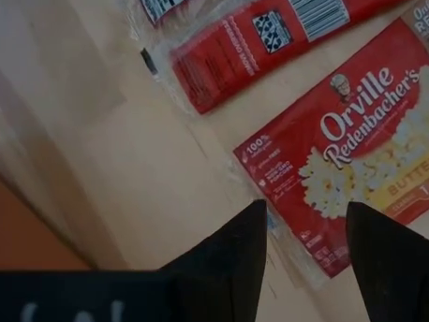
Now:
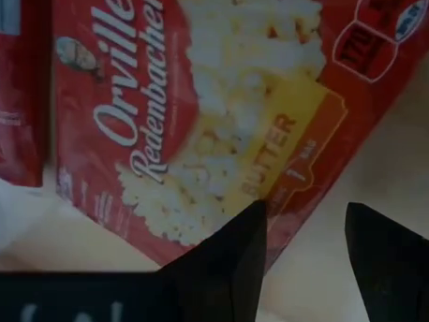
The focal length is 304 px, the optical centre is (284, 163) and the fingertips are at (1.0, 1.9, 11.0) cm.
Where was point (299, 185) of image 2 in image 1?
[423, 196]
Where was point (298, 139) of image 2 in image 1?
out of view
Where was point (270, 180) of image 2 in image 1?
[408, 188]
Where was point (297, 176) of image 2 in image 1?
[424, 190]
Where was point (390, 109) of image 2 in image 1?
out of view
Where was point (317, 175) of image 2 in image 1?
out of view
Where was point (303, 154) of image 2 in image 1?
out of view
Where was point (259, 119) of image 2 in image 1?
[422, 154]
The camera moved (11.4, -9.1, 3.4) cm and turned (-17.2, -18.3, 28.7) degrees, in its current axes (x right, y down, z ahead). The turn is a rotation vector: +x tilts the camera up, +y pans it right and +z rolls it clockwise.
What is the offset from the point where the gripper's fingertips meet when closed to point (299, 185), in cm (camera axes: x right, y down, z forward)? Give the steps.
Match in image 1: (423, 196)
Lens distortion: small
Without the rotation = (423, 196) rotated by (17.2, 18.3, -28.7) degrees = (547, -19)
Disparity in x = 547 - 299 = 248 px
Pixels from centre = 547 - 284 = 263 px
Depth = (focal length * move right - pixels from centre * move ahead) / disparity = (304 * 11.4 - 263 * 3.4) / 248 = (3465.6 - 894.2) / 248 = 2571.4 / 248 = 10.4 cm
Right of the camera = (x - centre x) * depth / focal length = (299 - 284) * 10.4 / 304 = 0.5 cm
Down from the camera = (y - centre y) * depth / focal length = (185 - 163) * 10.4 / 304 = 0.8 cm
From the fingertips = (right, down, depth) - fingertips = (0.5, 0.8, 10.4) - (1.0, 1.9, 11.0) = (-0.5, -1.1, -0.6) cm
Between the fingers? maybe
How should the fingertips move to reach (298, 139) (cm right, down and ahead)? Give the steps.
Match in image 1: out of view, so can't triangulate
Depth by eye ≈ 9.1 cm
Right of the camera = (x - centre x) * depth / focal length = (298 - 284) * 9.1 / 304 = 0.4 cm
Down from the camera = (y - centre y) * depth / focal length = (139 - 163) * 9.1 / 304 = -0.7 cm
From the fingertips = (right, down, depth) - fingertips = (0.4, -0.7, 9.1) - (1.0, 1.9, 11.0) = (-0.6, -2.6, -1.9) cm
Between the fingers? no
